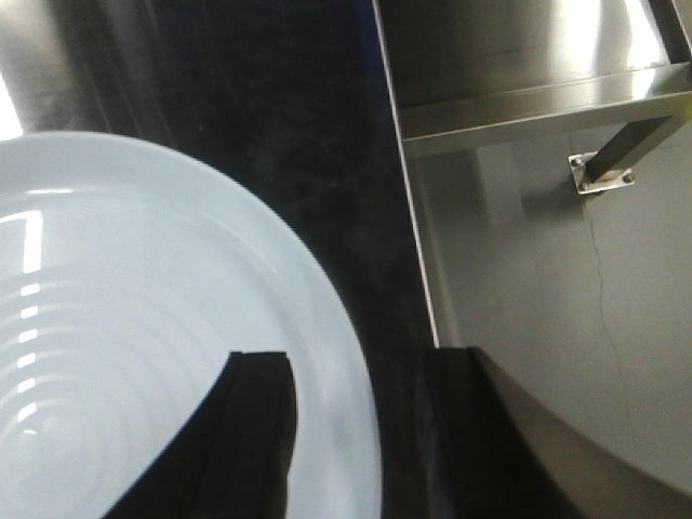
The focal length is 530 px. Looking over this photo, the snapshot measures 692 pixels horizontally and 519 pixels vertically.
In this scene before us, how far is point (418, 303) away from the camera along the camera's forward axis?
163 millimetres

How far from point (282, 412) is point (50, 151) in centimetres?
12.6

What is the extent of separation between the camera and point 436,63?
25.58 inches

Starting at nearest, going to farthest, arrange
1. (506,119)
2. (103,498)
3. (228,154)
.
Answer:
(103,498) < (228,154) < (506,119)

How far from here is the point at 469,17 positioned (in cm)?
66.8

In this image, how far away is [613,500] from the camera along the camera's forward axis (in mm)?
66

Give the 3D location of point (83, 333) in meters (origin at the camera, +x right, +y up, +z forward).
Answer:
(-0.081, -0.028, 0.165)

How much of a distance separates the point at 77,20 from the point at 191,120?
0.209ft

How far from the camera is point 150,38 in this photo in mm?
194

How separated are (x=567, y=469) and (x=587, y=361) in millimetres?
946

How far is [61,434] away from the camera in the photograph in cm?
15.7

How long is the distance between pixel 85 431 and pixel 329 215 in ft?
0.32

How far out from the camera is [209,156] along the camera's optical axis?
0.18 metres

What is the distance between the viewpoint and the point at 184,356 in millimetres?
161

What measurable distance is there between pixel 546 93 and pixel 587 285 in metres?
0.47

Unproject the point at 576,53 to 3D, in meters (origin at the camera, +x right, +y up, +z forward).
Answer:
(0.271, 0.222, 0.638)

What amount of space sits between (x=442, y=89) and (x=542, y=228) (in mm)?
463

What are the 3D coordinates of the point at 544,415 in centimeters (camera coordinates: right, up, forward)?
(3.2, -2.9, 8.8)

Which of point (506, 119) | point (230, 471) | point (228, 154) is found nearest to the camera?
point (230, 471)

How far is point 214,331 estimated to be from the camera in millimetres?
162

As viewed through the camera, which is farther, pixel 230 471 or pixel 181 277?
pixel 181 277

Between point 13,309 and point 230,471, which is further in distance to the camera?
point 13,309
